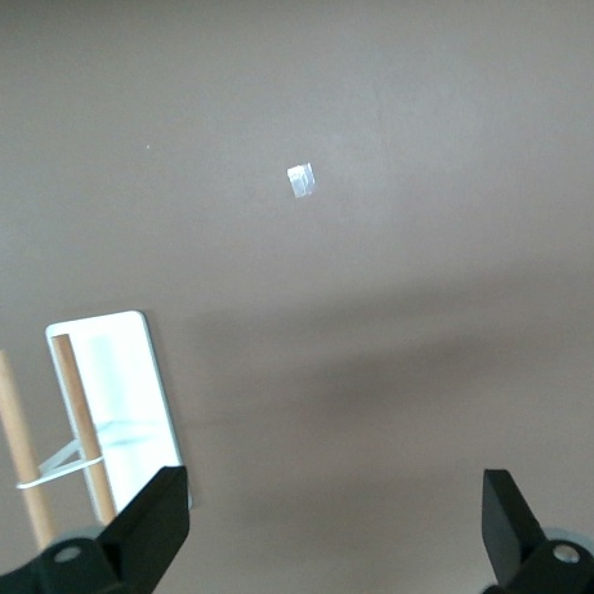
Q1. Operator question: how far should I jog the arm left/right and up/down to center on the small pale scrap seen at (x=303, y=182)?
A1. left: 0.057 m and up: 0.142 m

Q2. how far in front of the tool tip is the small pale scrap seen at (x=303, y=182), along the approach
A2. around 0.362 m

